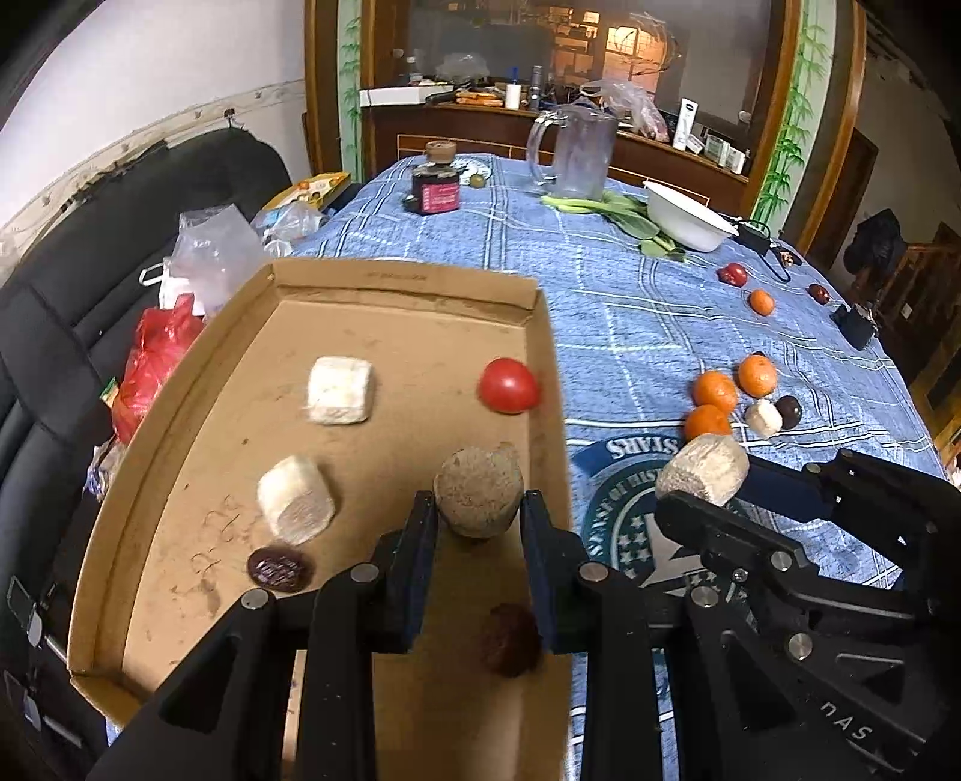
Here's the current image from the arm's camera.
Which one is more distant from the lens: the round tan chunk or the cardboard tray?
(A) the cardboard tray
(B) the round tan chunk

(A)

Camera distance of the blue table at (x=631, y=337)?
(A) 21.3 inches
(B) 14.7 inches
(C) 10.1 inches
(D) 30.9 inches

(C)

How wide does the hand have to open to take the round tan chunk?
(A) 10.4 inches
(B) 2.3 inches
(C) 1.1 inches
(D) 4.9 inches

(C)

